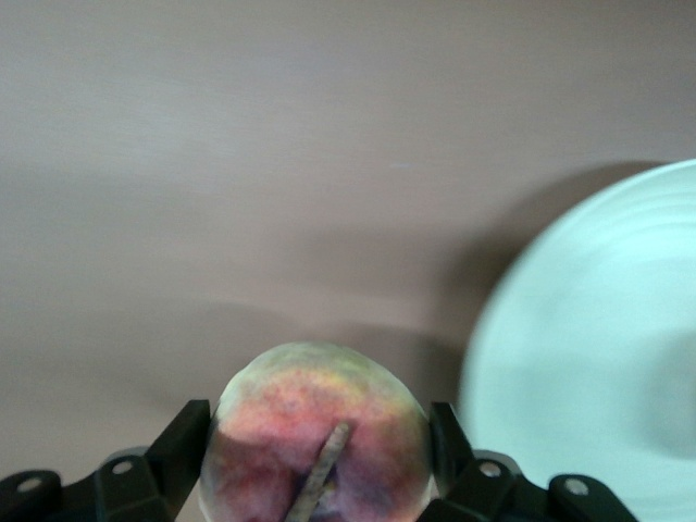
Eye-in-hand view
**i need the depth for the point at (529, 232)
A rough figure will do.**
Approximately 214 millimetres.

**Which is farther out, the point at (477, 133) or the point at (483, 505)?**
The point at (477, 133).

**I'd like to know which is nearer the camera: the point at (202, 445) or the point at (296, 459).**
The point at (296, 459).

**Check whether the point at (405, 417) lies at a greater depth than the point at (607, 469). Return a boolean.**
False

